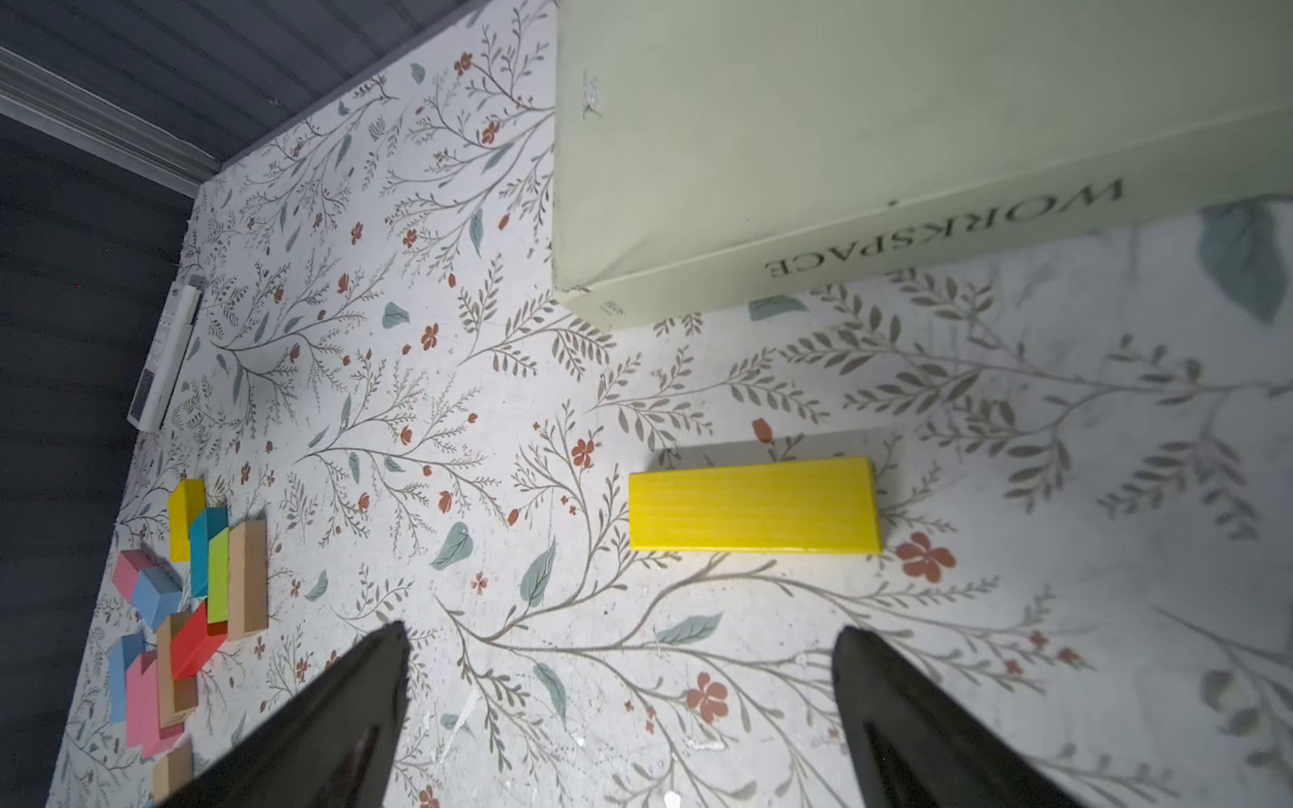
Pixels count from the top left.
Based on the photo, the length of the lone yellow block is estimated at 88 mm.
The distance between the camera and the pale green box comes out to 155 mm.
